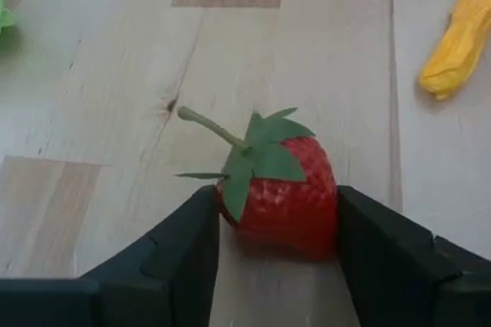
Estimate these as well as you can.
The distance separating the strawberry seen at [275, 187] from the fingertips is 1.8 centimetres.
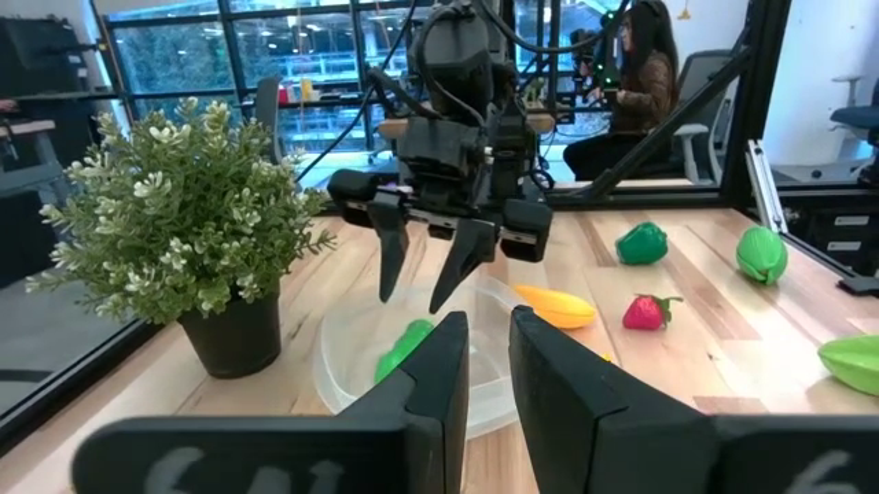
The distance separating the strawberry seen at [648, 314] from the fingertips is 35.4 centimetres.
